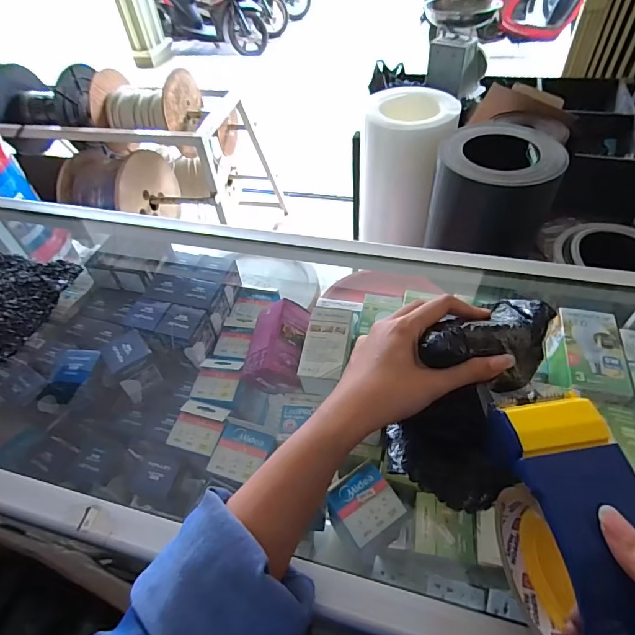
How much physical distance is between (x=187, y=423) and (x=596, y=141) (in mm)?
1888

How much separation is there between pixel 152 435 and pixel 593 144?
190.5 centimetres

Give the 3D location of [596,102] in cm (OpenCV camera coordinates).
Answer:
(121.6, -93.8, 177.2)

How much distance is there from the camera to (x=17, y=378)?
52.1 cm

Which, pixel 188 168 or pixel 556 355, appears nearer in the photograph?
pixel 556 355

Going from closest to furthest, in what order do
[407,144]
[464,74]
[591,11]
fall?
[407,144] < [464,74] < [591,11]

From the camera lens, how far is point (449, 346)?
27.7 centimetres

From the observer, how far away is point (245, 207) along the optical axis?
2.23m

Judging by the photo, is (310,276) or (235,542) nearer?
(235,542)

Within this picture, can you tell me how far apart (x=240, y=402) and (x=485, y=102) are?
123.4 cm

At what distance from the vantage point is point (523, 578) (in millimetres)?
268

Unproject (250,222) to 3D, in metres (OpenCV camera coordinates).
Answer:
(-0.376, -0.537, 2.289)

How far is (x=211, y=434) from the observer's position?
1.631 feet

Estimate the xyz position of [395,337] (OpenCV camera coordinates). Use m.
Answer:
(0.055, 0.014, 0.289)

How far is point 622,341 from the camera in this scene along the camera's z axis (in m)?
0.48

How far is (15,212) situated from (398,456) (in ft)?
2.20

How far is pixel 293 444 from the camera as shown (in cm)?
26.6

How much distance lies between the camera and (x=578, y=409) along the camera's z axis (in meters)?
0.25

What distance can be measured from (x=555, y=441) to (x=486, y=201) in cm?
63.5

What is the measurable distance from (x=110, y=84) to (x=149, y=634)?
163.1 cm

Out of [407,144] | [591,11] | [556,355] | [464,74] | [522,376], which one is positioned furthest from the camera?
[591,11]

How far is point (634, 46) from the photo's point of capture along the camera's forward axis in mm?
1769

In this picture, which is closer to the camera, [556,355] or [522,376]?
[522,376]
